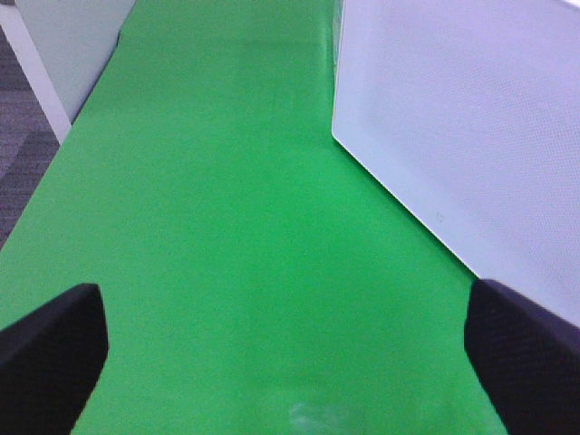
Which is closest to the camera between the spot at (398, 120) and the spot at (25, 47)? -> The spot at (398, 120) is in front.
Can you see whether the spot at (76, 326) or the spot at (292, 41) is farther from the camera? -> Looks like the spot at (292, 41).
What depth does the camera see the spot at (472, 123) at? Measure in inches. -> 13.5 inches.
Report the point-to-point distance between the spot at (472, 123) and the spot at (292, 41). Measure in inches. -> 17.0 inches or so.
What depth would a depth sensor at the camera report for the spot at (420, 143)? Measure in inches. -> 16.0 inches or so.
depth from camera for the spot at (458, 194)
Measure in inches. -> The depth is 15.3 inches.
